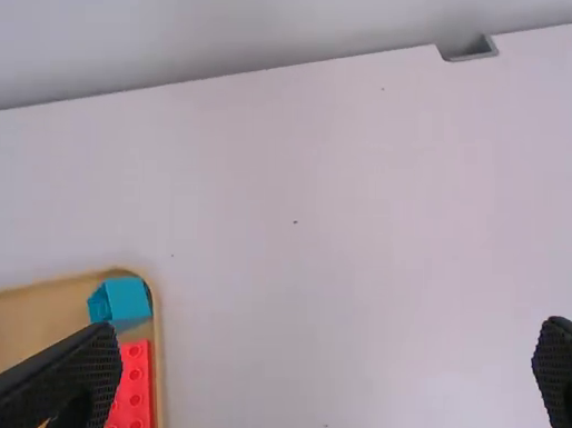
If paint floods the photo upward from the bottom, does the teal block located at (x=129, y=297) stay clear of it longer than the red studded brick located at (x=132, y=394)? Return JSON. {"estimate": "yes"}
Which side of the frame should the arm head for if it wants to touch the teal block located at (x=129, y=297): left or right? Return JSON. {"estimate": "left"}
